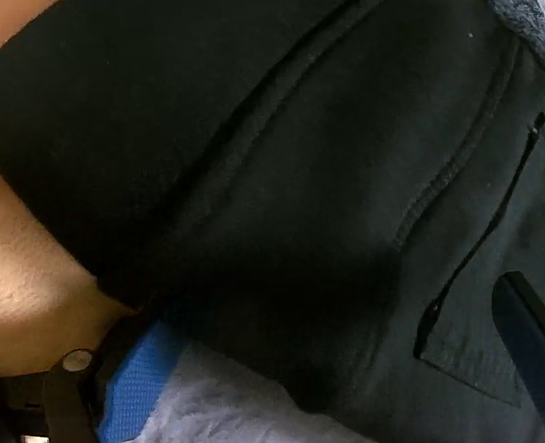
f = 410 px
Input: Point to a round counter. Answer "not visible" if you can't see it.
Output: not visible
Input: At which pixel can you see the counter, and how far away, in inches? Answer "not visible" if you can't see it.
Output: not visible
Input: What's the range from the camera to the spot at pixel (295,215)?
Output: Around 3.9 inches
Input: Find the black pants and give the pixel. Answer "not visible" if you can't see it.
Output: (343,141)
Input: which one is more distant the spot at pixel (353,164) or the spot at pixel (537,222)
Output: The spot at pixel (537,222)
